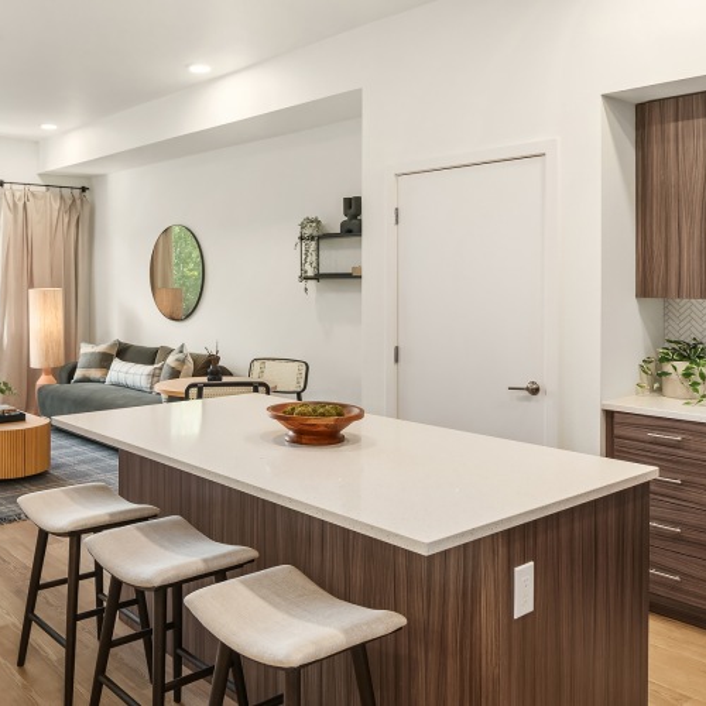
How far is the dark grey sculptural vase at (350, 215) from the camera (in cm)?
512.1
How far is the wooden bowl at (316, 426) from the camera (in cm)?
253.5
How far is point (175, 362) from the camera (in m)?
6.457
